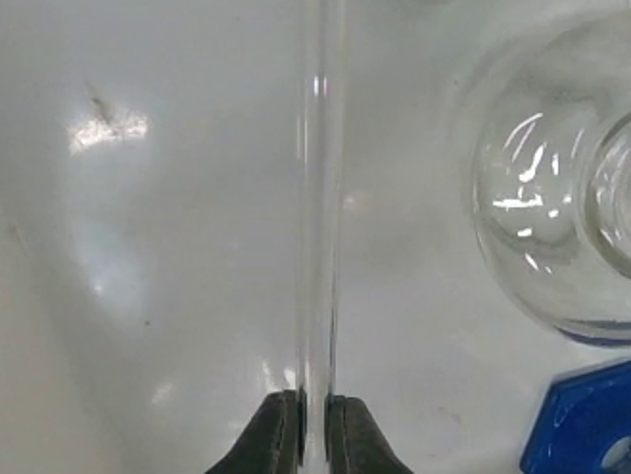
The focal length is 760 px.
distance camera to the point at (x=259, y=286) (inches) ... 9
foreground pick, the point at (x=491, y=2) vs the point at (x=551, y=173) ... point at (x=551, y=173)
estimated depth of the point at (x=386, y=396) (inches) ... 9
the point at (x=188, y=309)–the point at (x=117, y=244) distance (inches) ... 1
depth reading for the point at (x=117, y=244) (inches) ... 8
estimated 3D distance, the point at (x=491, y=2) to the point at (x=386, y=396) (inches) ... 5
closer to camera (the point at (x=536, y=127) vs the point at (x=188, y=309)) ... point at (x=536, y=127)
